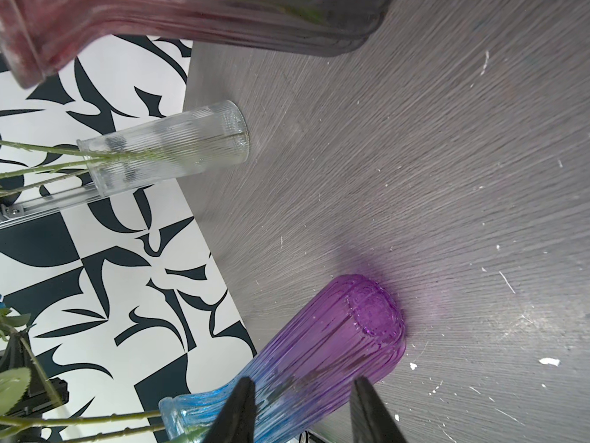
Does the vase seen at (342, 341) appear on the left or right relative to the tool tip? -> Right.
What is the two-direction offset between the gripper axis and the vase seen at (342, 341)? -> 3.7 cm to the right, then 12.9 cm down.
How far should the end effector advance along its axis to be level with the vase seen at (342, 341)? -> 13.7 cm.
